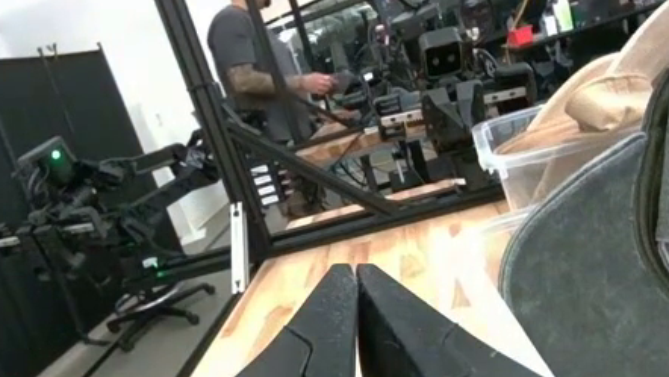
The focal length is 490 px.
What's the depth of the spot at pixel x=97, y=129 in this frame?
306 centimetres
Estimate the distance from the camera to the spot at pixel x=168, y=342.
260 centimetres
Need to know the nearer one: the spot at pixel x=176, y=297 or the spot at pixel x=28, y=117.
the spot at pixel x=28, y=117
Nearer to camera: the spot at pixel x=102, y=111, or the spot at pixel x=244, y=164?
the spot at pixel x=244, y=164
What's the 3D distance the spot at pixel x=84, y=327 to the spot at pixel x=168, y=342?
70 centimetres
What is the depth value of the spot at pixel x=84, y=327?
291 centimetres
